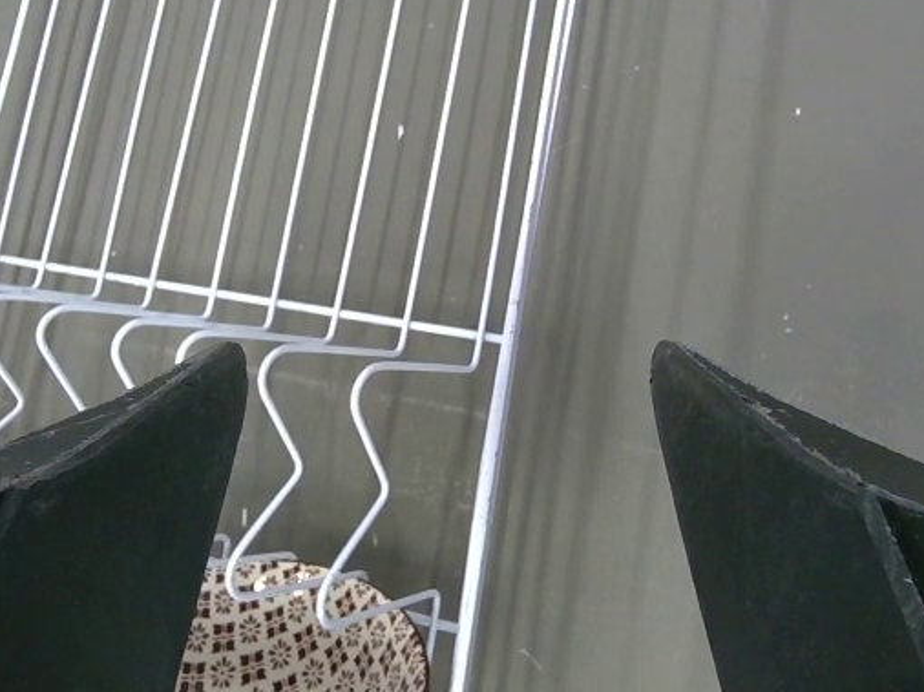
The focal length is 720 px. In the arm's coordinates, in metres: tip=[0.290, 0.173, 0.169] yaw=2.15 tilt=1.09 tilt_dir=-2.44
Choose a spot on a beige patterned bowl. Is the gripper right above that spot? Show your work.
Beige patterned bowl: at (269, 645)
Going straight down, the gripper lands at: (538, 382)
Gap right in the picture ≈ -0.098 m
Gap up in the picture ≈ -0.099 m
Picture right, in the arm's axes = (cos(yaw), sin(yaw)) = (cos(2.15), sin(2.15)) = (-0.547, 0.837)
Picture up, in the arm's axes = (-sin(yaw), cos(yaw)) = (-0.837, -0.547)
Move = gap right · picture right + gap up · picture up = -0.098 · (-0.547, 0.837) + (-0.099) · (-0.837, -0.547) = (0.136, -0.028) m
Goal = tip + move = (0.290, 0.173) + (0.136, -0.028) = (0.426, 0.145) m
Distance to move = √(0.136² + (-0.028)²) = 0.139 m
Lined up (within 0.02 m)? 0.139 ≥ 0.02, so no
